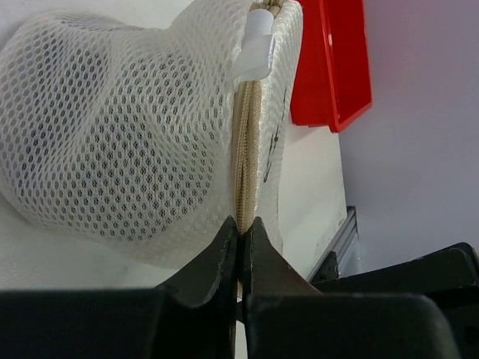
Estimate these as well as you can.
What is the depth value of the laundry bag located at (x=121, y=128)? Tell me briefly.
15 cm.

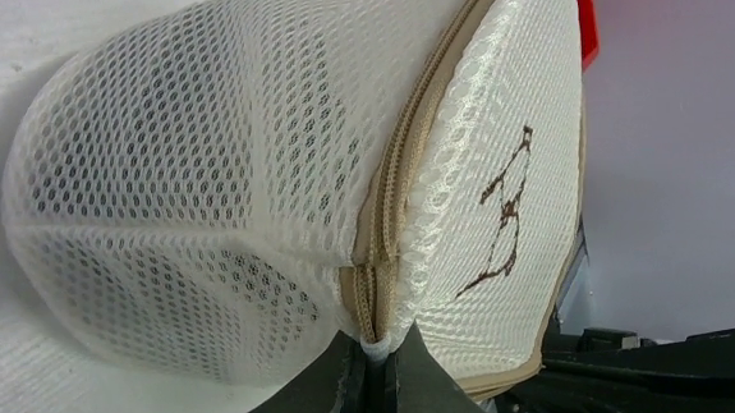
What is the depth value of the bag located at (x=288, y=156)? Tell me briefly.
12 cm.

